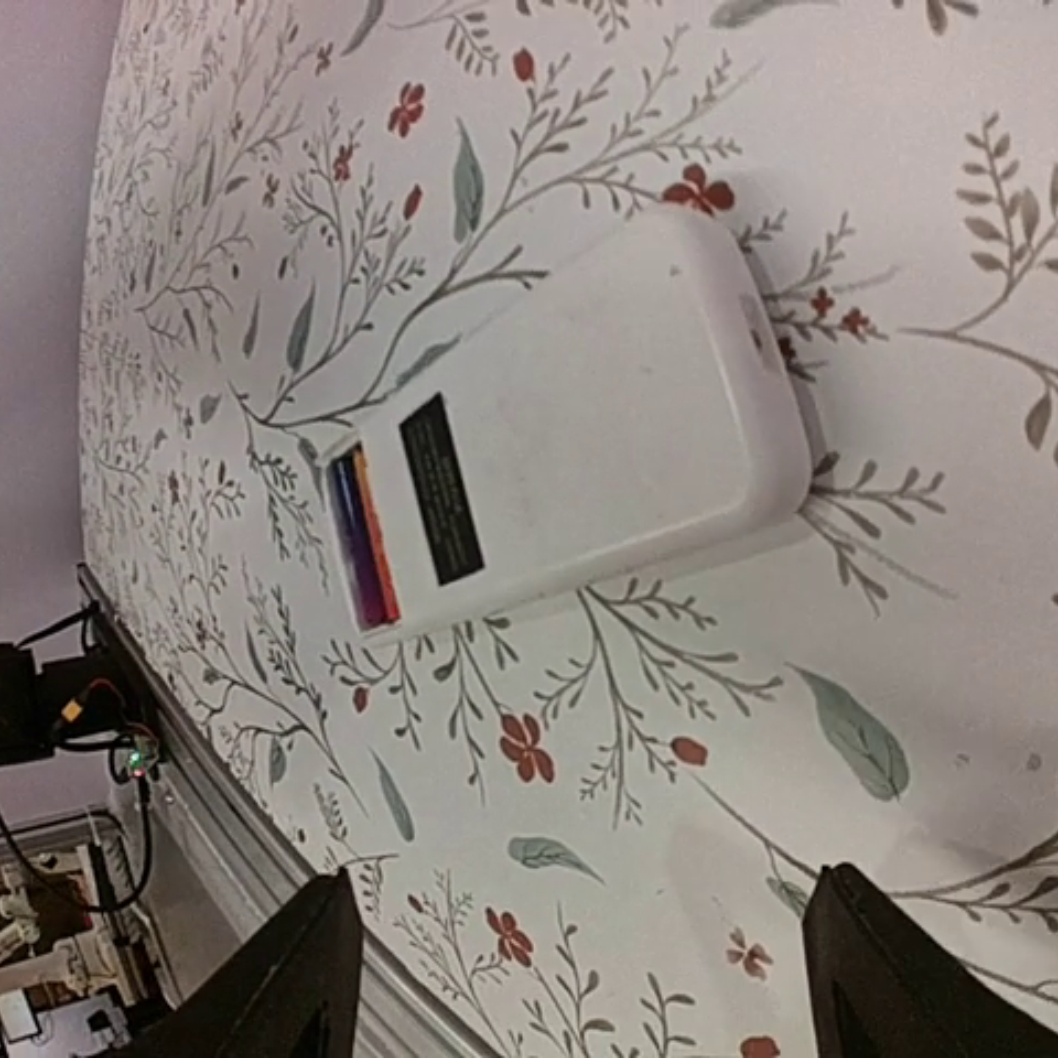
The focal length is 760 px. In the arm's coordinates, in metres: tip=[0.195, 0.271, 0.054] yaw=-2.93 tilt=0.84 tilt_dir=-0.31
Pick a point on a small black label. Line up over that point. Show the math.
Small black label: pixel (433, 463)
Going straight down, the gripper lands at: (758, 807)
Error right in the image ≈ -0.064 m
Error up in the image ≈ 0.063 m
Image right, in the arm's axes = (cos(yaw), sin(yaw)) = (cos(-2.93), sin(-2.93)) = (-0.978, -0.210)
Image up, in the arm's axes = (-sin(yaw), cos(yaw)) = (0.210, -0.978)
Move = error right · image right + error up · image up = -0.064 · (-0.978, -0.210) + 0.063 · (0.210, -0.978) = (0.076, -0.048) m
New position = tip + move = (0.195, 0.271) + (0.076, -0.048) = (0.271, 0.223) m
Distance to move = √(0.076² + (-0.048)²) = 0.090 m
Lined up before the move (within 0.02 m)? 0.090 ≥ 0.02, so no
